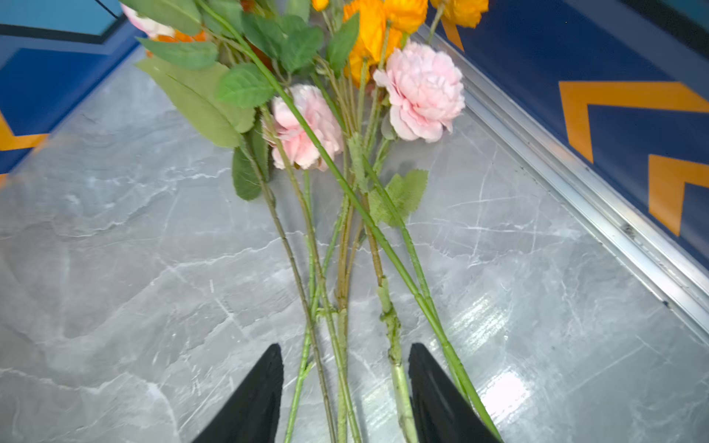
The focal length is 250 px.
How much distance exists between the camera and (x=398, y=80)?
178mm

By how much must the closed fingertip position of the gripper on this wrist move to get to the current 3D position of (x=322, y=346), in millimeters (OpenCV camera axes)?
(-19, 55, 118)

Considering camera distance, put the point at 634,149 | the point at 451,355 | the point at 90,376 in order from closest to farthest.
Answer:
the point at 451,355
the point at 634,149
the point at 90,376

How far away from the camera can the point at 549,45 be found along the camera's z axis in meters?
0.197

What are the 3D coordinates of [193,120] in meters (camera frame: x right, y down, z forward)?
(-0.143, -0.082, 0.232)

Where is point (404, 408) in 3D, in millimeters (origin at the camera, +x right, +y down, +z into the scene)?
(44, 136, 185)

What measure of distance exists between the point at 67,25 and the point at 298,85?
0.323 m

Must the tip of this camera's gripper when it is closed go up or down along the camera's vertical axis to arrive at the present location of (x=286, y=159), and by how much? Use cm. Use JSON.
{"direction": "up", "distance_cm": 9.4}

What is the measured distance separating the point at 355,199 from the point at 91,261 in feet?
1.028

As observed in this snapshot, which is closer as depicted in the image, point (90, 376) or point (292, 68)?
point (292, 68)

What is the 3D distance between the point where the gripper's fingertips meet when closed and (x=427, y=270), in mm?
130

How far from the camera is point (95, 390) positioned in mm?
249

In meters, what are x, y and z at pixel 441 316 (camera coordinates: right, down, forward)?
(0.075, 0.076, 0.197)

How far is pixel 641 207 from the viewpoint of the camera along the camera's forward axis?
21.7cm

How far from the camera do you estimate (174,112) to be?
28.9 centimetres

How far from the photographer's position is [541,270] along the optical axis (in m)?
0.189

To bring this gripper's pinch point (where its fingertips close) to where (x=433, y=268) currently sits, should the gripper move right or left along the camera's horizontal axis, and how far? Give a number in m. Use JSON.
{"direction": "right", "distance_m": 0.073}

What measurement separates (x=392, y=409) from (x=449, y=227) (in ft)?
0.466

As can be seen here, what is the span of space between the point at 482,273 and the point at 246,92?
23.4cm

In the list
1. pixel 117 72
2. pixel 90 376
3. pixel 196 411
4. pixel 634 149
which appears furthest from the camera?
pixel 117 72

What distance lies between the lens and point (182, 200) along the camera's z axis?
0.871 ft

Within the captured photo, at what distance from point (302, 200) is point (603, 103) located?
0.250 m

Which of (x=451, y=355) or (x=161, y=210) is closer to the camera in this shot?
(x=451, y=355)

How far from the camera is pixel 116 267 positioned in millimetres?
268

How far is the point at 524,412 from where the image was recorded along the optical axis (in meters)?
0.176

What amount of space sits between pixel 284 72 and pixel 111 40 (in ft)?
0.972

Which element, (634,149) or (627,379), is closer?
(627,379)
